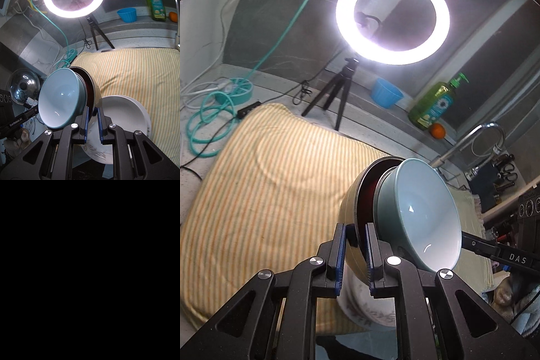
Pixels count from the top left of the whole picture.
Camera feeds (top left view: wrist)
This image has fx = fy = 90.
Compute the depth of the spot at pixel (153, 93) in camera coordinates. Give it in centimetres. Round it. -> Approx. 20 cm
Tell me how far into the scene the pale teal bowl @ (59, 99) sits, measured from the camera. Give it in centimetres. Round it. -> Approx. 16 cm
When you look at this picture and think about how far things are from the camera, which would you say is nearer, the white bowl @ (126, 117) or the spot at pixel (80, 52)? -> The white bowl @ (126, 117)
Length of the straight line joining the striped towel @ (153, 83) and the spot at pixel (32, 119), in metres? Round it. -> Approx. 0.78 m
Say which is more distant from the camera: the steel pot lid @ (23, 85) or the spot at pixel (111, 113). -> The steel pot lid @ (23, 85)
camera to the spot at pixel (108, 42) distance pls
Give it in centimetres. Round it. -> Approx. 39 cm
